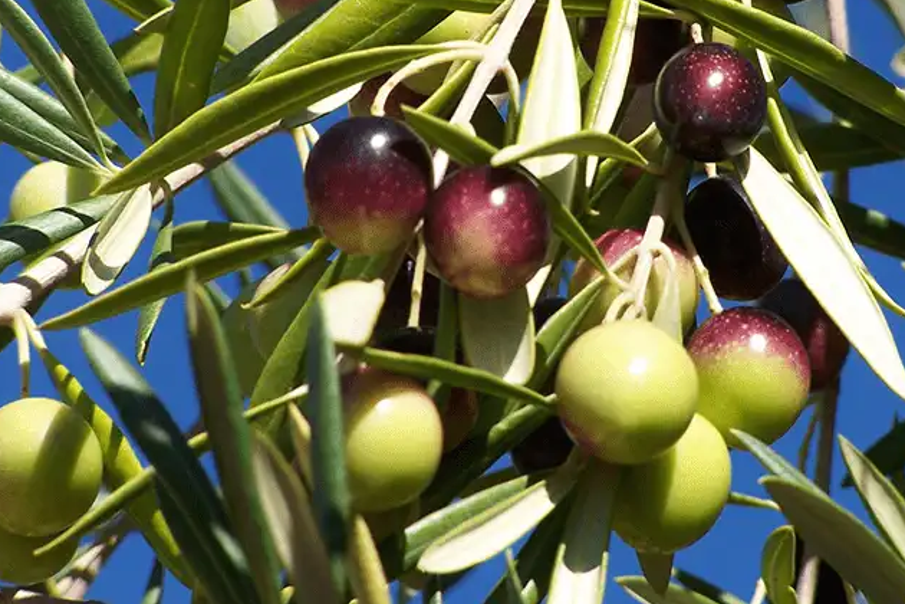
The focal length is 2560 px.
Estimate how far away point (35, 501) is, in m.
0.344
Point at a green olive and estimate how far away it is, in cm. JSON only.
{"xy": [627, 391], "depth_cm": 31.1}
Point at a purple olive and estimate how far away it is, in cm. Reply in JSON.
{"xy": [368, 184], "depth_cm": 31.5}
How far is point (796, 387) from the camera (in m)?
0.355
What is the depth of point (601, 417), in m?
0.316
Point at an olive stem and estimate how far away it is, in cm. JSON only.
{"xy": [417, 285], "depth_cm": 32.9}
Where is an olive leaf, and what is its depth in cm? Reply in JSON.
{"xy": [823, 269], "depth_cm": 34.7}
